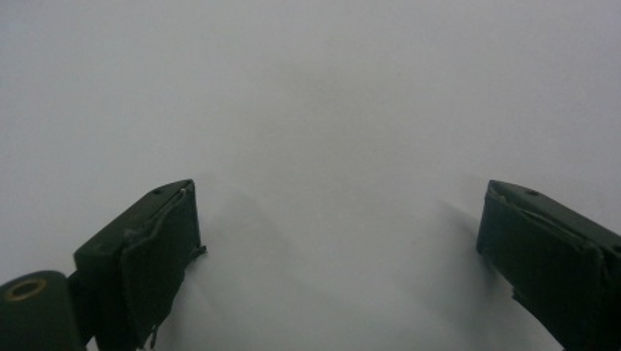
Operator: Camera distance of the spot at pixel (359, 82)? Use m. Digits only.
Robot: 0.136
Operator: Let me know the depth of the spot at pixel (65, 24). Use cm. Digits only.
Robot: 15.3
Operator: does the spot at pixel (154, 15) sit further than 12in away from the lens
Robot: no
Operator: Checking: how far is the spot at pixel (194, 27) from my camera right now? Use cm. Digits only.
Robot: 15.0
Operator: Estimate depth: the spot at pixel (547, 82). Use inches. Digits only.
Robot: 5.3
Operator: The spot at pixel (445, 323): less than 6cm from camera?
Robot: no
